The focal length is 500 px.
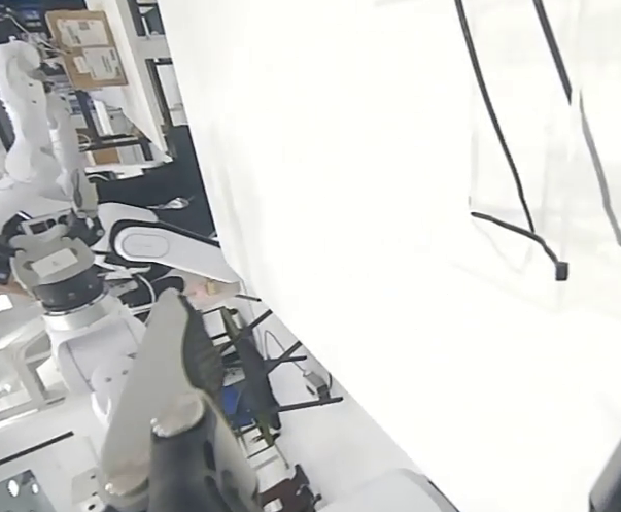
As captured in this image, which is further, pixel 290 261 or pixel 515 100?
pixel 290 261

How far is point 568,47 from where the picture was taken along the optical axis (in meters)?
0.139

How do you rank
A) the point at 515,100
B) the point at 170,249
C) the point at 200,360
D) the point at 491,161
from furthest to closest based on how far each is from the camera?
the point at 170,249 → the point at 491,161 → the point at 515,100 → the point at 200,360

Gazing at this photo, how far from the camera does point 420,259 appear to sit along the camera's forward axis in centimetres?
26.4

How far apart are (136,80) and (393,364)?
158.8 cm

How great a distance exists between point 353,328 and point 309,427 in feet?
11.718

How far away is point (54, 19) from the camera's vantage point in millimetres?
1734

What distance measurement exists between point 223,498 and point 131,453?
24mm

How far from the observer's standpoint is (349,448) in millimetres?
2969

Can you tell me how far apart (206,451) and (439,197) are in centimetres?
18.0

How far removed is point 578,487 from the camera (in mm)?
187

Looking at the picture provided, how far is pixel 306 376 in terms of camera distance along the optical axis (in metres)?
3.239

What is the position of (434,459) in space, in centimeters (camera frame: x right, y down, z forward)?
(9.3, 14.6, 31.7)

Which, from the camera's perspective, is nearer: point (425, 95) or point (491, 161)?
point (491, 161)

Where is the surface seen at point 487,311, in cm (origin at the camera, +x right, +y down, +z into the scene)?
(9.2, 2.7, 21.8)

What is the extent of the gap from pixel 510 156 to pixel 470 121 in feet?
0.092

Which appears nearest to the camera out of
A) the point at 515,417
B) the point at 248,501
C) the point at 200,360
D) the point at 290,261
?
the point at 248,501

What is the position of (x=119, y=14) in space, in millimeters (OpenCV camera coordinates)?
(-507, -702, 1563)

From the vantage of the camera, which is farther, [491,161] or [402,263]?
[402,263]

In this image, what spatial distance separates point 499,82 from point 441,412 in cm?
20.9

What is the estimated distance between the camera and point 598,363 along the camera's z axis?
0.523ft

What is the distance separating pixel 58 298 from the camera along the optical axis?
0.620 m

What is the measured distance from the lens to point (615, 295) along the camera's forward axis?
0.145 metres
